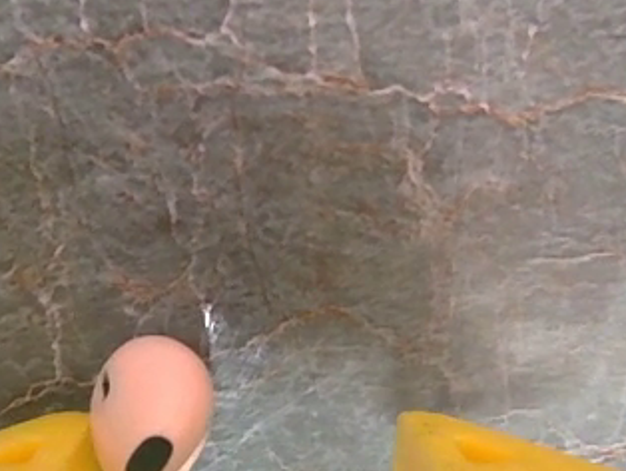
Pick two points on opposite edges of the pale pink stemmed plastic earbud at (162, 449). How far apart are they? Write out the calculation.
Actual span ≈ 1.2 cm
Endpoints: (96, 449), (200, 449)
Apparent span = 200 − 96 = 104 px
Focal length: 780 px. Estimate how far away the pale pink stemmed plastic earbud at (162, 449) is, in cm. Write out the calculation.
Distance = focal length × actual span / apparent span = 780 × 1.2 / 104 = 9.0 cm
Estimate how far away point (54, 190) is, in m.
0.082
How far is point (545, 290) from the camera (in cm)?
9.5
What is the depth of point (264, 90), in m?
0.081
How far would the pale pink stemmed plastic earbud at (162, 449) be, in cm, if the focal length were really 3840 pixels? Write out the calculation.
Distance = focal length × actual span / apparent span = 3840 × 1.2 / 104 = 44.3 cm
